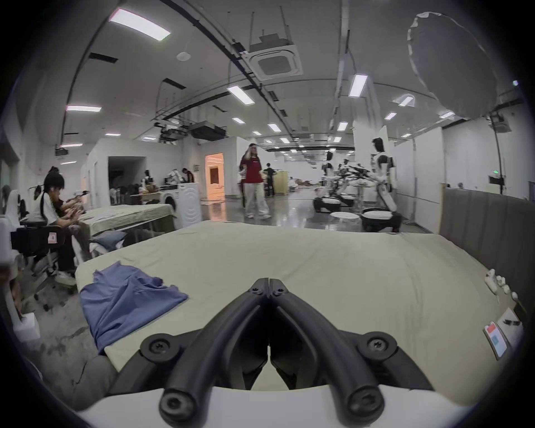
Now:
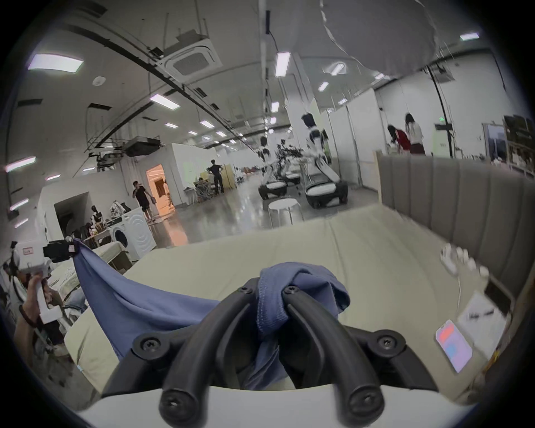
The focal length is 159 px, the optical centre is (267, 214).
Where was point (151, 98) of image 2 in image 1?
[229, 88]
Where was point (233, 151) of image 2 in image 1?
[290, 161]
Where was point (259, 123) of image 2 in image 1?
[322, 139]
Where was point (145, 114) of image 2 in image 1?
[217, 103]
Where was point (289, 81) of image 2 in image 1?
[360, 104]
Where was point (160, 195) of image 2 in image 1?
[212, 182]
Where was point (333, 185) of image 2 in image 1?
[389, 213]
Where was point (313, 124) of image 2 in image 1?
[382, 150]
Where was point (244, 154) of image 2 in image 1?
[300, 166]
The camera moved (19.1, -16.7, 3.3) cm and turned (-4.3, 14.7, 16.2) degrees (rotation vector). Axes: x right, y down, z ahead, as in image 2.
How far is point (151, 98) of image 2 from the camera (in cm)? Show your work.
In image 1: (229, 88)
Lens distortion: too large to triangulate
Estimated depth ≈ 249.8 cm
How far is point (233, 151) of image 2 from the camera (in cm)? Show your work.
In image 1: (290, 161)
Lens distortion: small
Corrected for the turn = (290, 161) rotated by (4.3, -14.7, -16.2) degrees = (231, 148)
Parallax in y = 148 - 151 = -3 px, too small to triangulate
Estimated depth ≈ 755.6 cm
